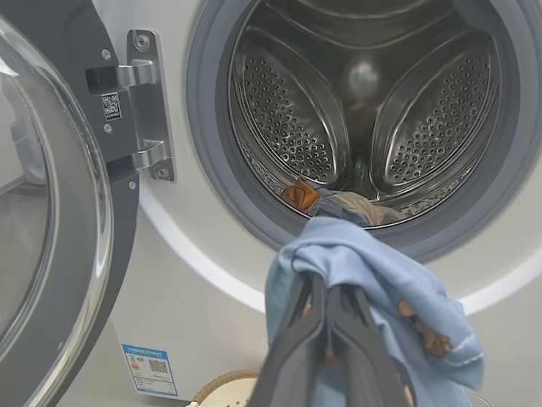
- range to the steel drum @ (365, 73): 0.561 meters
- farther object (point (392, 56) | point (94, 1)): Point (392, 56)
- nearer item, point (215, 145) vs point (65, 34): Point (65, 34)
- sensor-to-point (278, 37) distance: 0.562 meters
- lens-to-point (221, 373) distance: 0.492 meters
